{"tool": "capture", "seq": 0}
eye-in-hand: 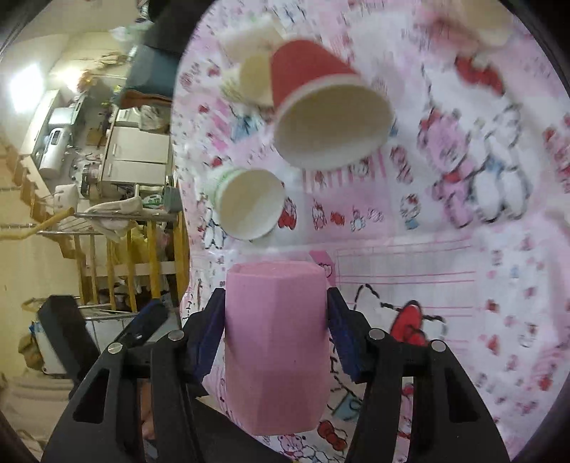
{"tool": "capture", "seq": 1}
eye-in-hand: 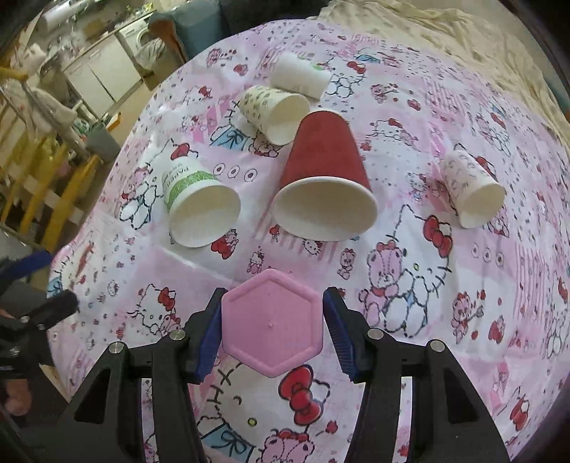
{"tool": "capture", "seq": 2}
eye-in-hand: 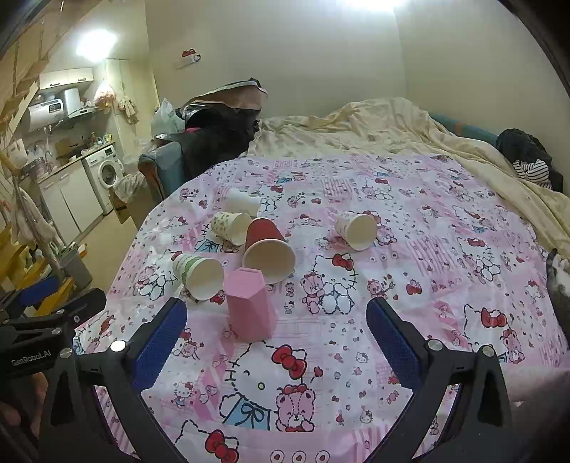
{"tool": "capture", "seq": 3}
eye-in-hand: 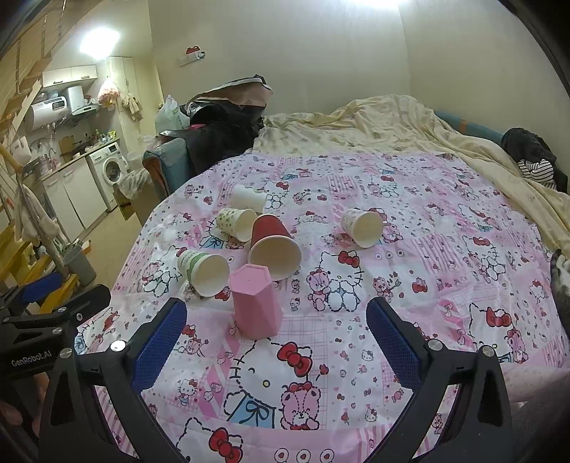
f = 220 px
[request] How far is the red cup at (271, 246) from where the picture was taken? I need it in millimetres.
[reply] 339 mm
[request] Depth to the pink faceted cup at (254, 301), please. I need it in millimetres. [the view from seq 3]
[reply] 236 mm
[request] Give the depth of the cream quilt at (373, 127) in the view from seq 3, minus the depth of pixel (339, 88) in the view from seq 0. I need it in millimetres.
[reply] 1042 mm
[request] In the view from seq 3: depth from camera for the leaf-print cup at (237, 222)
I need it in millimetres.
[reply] 428 mm
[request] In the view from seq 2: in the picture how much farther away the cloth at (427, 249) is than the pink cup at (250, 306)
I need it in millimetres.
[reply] 110 mm
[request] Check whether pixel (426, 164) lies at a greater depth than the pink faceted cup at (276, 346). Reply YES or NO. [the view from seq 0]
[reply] YES
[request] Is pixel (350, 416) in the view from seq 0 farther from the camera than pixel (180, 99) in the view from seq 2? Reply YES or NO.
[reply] NO
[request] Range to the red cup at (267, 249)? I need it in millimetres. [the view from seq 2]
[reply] 340 mm
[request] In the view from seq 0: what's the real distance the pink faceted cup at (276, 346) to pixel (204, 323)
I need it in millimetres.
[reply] 34 mm
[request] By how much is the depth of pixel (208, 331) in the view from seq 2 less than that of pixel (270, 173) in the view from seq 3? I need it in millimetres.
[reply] 449 mm
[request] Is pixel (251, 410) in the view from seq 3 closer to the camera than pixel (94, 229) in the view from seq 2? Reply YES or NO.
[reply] YES
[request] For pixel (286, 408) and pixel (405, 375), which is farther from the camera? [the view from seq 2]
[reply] pixel (286, 408)
